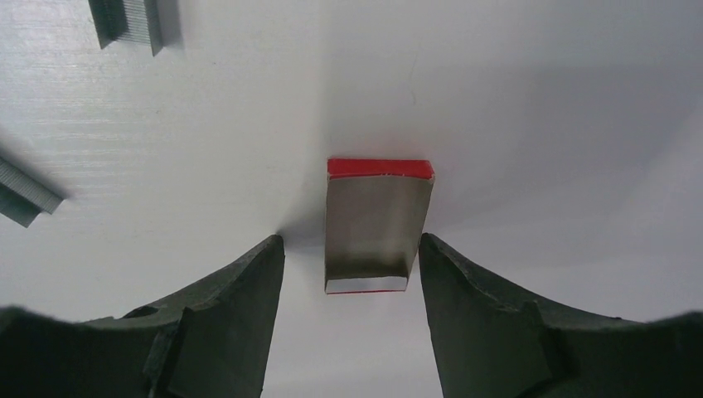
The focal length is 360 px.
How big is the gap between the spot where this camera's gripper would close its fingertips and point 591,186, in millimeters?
106

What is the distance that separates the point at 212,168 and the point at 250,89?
1.31 inches

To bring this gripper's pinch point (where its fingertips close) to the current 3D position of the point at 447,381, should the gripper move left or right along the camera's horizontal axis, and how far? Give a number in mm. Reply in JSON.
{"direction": "right", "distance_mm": 30}

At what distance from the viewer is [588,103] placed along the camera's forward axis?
12.5 centimetres

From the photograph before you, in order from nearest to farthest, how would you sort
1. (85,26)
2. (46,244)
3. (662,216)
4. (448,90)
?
1. (85,26)
2. (448,90)
3. (46,244)
4. (662,216)

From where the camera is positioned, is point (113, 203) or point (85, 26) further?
point (113, 203)

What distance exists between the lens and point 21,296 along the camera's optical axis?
0.507 ft

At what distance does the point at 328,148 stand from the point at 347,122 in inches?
0.47

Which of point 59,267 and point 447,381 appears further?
point 59,267

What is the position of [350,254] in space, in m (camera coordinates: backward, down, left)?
(-0.132, 0.021, 0.002)

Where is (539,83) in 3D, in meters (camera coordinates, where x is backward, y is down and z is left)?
(-0.117, -0.038, -0.061)

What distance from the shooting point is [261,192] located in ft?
0.436

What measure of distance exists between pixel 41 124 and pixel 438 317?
0.444 feet

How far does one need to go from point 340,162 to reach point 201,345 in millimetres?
75

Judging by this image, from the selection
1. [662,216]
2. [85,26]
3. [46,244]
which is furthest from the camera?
[662,216]

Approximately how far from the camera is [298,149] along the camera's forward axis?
4.84 inches

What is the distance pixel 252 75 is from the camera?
10.5 centimetres

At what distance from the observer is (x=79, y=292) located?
0.515ft

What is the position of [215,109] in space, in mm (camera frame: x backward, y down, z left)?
(-110, -28, 43)

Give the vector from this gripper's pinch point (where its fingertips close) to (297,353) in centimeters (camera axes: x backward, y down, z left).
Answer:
(-6.7, 7.7, 3.3)

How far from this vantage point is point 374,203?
12.1 centimetres

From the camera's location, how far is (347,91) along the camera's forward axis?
111 mm

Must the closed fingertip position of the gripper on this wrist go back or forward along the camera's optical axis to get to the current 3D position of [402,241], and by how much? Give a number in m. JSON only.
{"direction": "back", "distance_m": 0.020}

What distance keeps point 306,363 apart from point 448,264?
0.522ft

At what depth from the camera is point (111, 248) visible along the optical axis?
14.2 cm
